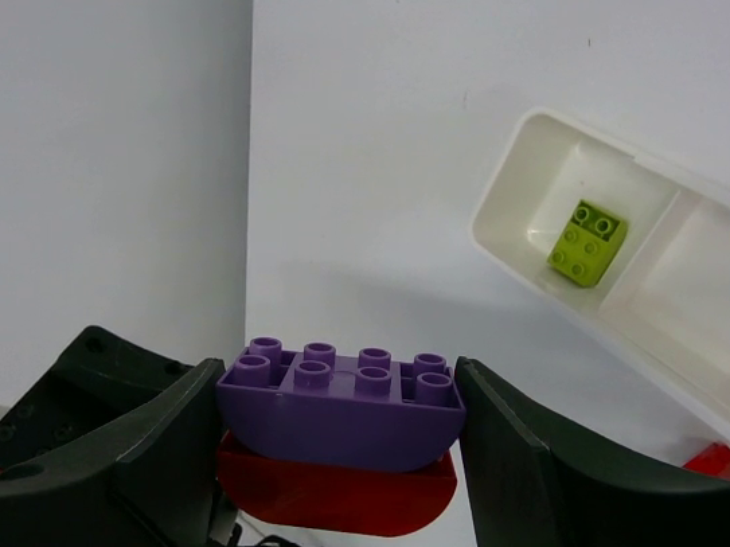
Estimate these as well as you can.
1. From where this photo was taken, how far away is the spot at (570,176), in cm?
37.1 centimeters
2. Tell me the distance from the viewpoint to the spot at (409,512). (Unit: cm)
13.3 centimeters
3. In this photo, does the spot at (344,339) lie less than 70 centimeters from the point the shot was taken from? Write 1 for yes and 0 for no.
1
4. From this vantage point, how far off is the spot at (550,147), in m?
0.363 meters
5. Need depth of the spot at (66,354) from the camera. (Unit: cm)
19.6 centimeters
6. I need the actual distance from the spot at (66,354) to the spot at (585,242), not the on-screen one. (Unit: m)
0.296 meters
